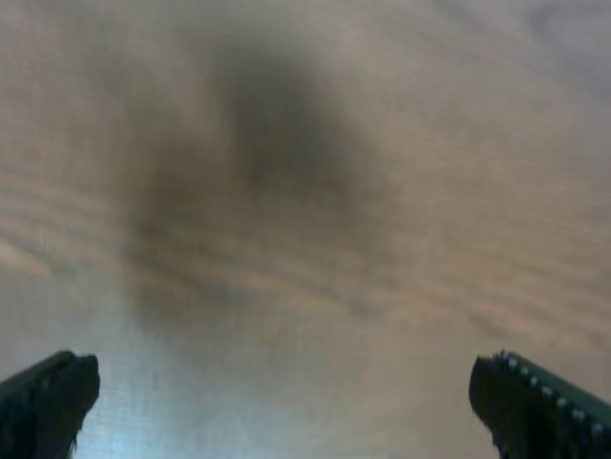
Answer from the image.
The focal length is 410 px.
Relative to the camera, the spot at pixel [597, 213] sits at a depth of 12.2 inches.
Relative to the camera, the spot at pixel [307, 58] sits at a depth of 10.6 inches.
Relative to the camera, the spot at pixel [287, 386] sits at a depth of 8.8 inches.
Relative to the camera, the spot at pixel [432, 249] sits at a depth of 10.5 inches.
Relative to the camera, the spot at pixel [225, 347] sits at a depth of 8.6 inches.
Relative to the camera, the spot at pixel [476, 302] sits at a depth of 10.5 inches.
